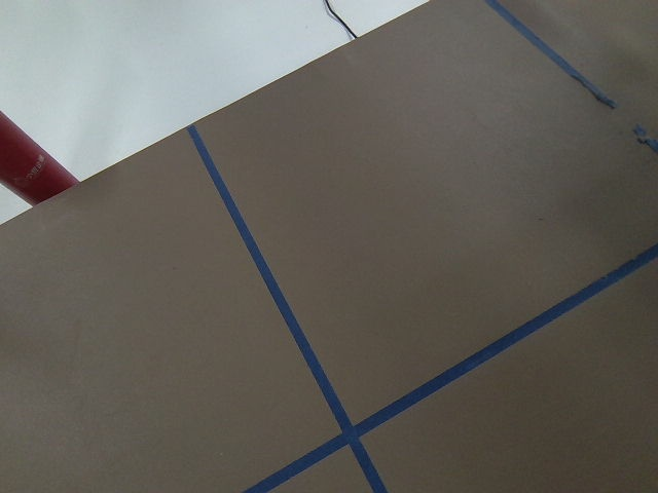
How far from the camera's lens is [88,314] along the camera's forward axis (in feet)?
1.61

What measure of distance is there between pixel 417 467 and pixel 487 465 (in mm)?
55

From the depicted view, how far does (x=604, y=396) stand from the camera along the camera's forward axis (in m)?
0.39

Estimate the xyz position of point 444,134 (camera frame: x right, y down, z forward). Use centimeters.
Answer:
(12.5, -12.6, 52.1)

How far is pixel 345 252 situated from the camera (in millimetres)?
479

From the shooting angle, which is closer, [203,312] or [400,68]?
[203,312]

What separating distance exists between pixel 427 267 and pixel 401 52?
282mm

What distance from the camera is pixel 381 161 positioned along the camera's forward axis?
0.52 meters

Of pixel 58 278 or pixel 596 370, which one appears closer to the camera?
pixel 596 370

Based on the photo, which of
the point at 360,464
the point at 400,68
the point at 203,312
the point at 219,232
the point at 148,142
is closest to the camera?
the point at 360,464

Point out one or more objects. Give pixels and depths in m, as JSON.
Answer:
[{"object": "red cylinder", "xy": [31, 169], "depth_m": 0.572}]

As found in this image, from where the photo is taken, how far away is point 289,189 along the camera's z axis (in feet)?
1.71

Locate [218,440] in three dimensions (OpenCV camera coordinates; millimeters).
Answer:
(-97, 168, 420)

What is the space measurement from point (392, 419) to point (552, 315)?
16.9 cm

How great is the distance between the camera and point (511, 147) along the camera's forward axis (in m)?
0.50

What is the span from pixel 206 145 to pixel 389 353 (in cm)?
32.3

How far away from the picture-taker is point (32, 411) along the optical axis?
0.46m

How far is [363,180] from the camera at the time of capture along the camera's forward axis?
1.678ft
